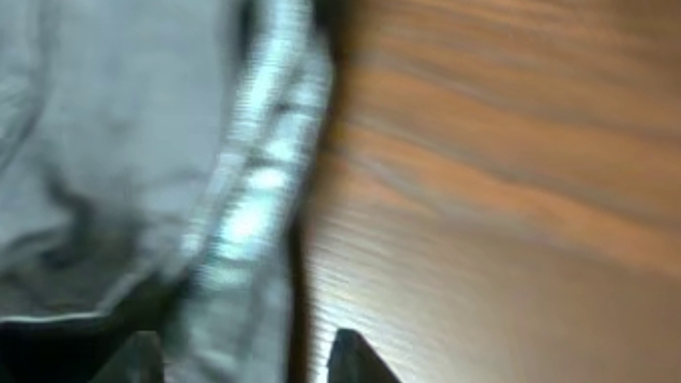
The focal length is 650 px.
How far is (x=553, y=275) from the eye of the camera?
255 mm

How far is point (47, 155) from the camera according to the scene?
251mm

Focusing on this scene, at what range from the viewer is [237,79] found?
0.727 feet

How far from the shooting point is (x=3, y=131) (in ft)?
0.826

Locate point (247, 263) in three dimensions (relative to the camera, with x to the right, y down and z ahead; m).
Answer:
(-0.037, 0.028, 0.256)

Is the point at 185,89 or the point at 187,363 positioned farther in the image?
the point at 187,363

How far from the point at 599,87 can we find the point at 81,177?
199 millimetres

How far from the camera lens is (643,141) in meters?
0.246

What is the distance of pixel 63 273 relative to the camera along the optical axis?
0.833ft

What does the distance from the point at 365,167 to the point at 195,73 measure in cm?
8.1

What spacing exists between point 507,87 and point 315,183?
0.274ft

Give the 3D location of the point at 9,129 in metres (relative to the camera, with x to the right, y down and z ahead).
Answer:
(-0.137, -0.025, 0.251)

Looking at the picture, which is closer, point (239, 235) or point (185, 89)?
point (185, 89)

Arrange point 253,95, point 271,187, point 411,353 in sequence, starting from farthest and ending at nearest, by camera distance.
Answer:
point 411,353 → point 271,187 → point 253,95

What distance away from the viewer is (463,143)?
259mm

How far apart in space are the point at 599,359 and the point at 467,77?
0.371 ft

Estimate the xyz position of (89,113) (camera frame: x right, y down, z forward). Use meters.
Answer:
(-0.099, -0.031, 0.243)

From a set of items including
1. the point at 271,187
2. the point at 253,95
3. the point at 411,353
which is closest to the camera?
the point at 253,95

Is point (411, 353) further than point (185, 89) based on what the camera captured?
Yes

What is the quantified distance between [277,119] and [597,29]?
12.0cm

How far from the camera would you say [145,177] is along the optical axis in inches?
9.55

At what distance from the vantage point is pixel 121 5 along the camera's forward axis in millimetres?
227

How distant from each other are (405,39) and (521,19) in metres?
0.043
